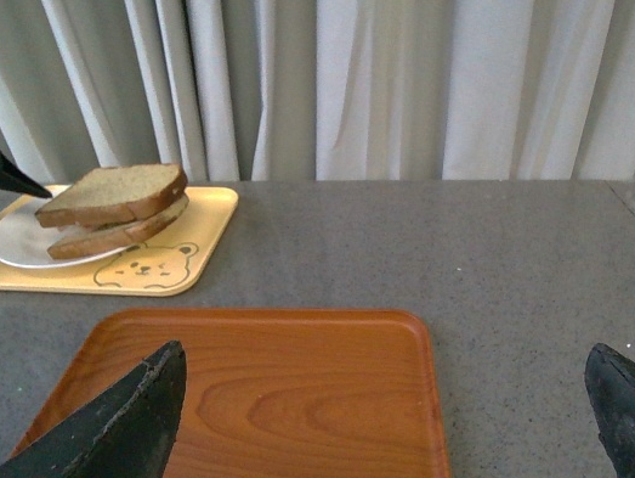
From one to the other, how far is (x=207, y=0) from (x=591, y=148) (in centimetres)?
54.0

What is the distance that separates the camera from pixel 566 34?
0.55 meters

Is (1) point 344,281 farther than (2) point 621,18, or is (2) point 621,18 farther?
(2) point 621,18

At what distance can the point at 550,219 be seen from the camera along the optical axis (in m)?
0.60

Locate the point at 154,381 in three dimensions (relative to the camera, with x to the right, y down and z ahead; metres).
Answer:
(-0.028, 0.025, 0.085)

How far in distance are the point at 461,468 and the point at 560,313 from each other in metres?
0.20

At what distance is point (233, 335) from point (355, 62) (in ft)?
1.18

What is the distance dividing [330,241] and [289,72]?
0.786 feet

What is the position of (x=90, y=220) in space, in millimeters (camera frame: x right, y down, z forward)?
(-243, -19, 533)

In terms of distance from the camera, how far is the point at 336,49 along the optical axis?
0.59 m

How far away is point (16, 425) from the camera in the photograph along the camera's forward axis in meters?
0.39

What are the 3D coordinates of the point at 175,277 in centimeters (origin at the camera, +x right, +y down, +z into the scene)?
(-15.3, 4.2, 53.3)

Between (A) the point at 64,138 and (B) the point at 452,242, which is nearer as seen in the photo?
(B) the point at 452,242

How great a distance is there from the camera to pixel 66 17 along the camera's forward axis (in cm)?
62.0

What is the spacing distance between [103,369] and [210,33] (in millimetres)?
413

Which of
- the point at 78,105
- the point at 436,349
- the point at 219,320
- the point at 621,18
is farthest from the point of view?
the point at 78,105

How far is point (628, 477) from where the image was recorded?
8.2cm

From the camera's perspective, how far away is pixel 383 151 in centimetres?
68.6

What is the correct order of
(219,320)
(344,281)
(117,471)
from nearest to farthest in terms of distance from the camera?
(117,471)
(219,320)
(344,281)

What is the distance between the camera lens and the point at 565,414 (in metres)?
0.36

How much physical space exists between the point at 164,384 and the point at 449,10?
61.4 centimetres

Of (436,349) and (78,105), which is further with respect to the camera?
(78,105)

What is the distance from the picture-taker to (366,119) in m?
0.65
